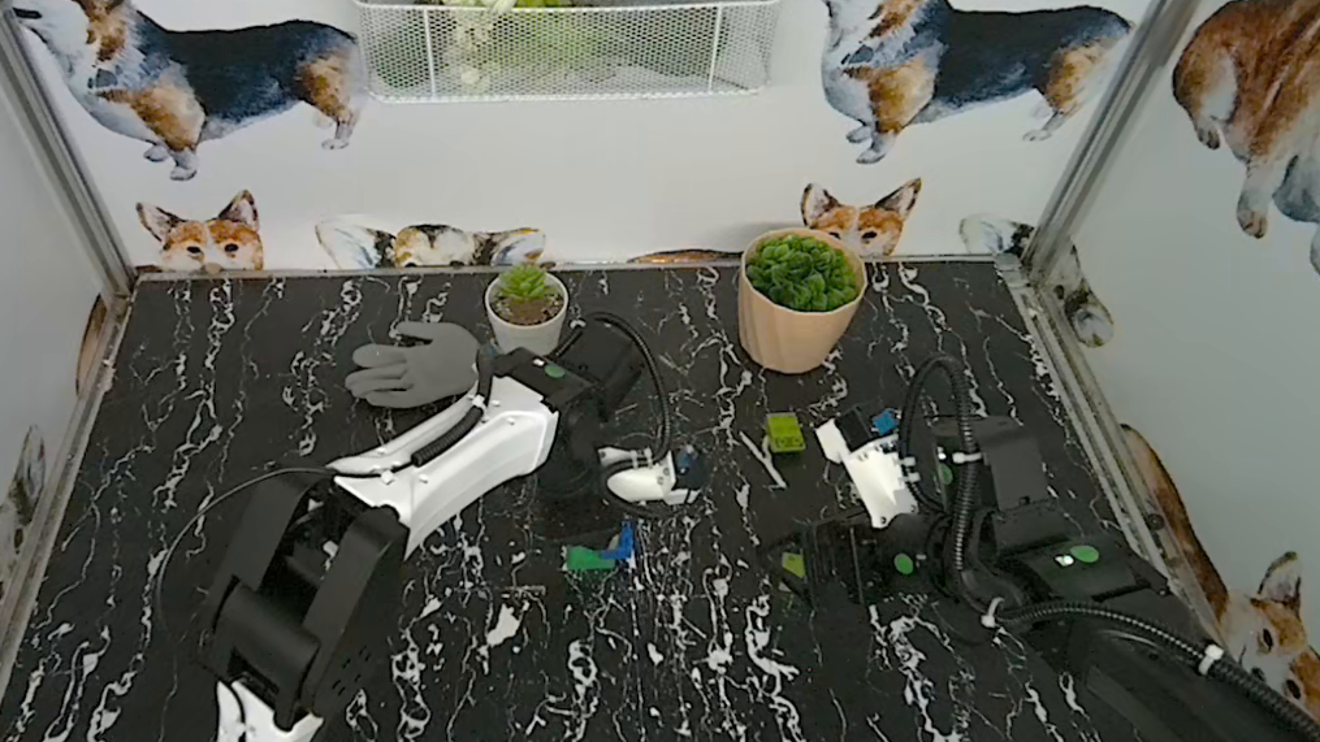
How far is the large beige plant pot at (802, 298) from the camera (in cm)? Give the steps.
Edge pixels: (739, 298), (864, 298)
Real size ≈ 13.6 cm
Size in pixels = 864 − 739 = 125 px
Focal length ≈ 970 px
Depth = focal length × real size ÷ size in pixels = 970 × 13.6 ÷ 125 = 105.5 cm
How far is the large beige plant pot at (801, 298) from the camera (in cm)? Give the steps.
Edge pixels: (801, 226), (801, 371)
Real size ≈ 16.4 cm
Size in pixels = 371 − 226 = 145 px
Depth = focal length × real size ÷ size in pixels = 970 × 16.4 ÷ 145 = 109.7 cm
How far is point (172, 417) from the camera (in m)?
1.11
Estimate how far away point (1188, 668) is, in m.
0.52
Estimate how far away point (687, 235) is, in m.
1.29
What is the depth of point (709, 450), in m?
1.07
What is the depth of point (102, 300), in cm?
124.8
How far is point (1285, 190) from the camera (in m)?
0.89
